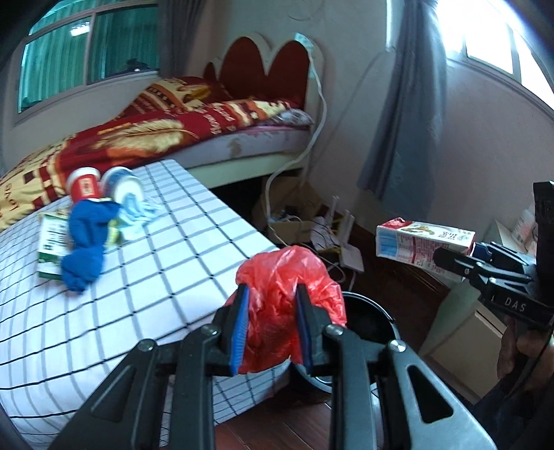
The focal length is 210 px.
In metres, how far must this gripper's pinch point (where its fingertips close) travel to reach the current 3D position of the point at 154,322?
0.117

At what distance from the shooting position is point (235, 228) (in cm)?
27.5

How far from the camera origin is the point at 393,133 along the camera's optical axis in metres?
0.560

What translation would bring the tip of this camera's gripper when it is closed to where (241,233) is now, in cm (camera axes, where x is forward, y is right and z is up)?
(13.7, -3.7, 3.9)

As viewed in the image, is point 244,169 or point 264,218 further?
point 264,218

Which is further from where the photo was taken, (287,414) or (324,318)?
(287,414)

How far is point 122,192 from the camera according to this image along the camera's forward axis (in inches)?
9.77

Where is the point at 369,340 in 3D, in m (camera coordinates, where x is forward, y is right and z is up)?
(0.433, 0.246, -0.258)

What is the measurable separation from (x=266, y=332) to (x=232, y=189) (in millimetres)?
1041

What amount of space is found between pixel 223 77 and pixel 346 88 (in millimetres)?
1077

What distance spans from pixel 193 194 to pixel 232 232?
0.141 meters

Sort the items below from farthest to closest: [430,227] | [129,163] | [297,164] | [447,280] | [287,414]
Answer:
[297,164] > [447,280] > [129,163] > [287,414] > [430,227]

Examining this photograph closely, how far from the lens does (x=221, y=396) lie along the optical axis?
257 millimetres

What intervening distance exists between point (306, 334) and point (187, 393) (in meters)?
0.048

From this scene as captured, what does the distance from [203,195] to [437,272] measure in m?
0.353

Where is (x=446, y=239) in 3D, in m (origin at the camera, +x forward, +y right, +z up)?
(0.143, 0.161, -0.003)

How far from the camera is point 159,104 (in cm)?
108.6

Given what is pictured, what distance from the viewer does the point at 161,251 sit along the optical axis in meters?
0.234

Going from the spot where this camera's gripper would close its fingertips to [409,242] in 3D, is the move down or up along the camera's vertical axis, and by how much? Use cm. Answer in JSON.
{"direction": "up", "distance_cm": 2.8}

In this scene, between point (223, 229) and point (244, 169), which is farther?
point (244, 169)

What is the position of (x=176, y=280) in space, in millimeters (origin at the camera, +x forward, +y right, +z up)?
(201, -98, -46)

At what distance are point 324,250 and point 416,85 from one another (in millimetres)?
752

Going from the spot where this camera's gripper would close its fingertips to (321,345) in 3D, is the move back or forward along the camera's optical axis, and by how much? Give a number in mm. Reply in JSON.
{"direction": "back", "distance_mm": 62}

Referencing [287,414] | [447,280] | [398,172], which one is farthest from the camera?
[447,280]

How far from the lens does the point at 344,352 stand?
60 mm

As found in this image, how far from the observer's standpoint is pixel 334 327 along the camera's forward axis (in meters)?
0.075

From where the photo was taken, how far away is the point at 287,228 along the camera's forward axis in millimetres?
895
